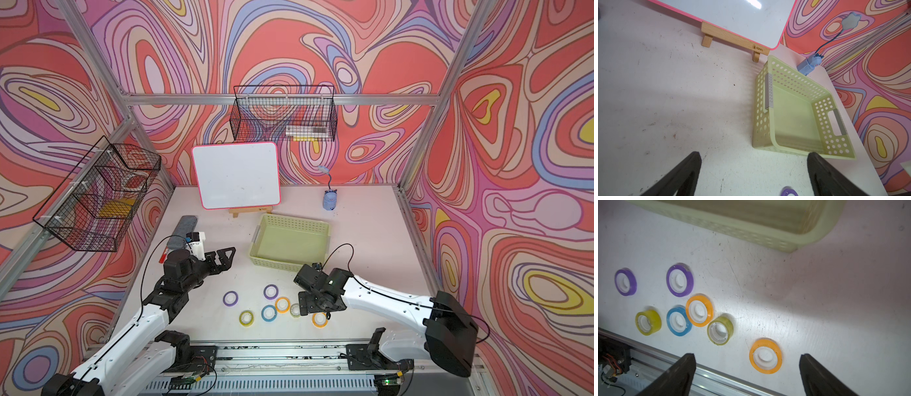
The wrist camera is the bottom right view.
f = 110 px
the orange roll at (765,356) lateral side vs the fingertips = right
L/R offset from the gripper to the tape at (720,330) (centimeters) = left: 6
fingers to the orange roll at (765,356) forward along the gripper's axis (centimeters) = 7
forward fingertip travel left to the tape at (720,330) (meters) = 0.10
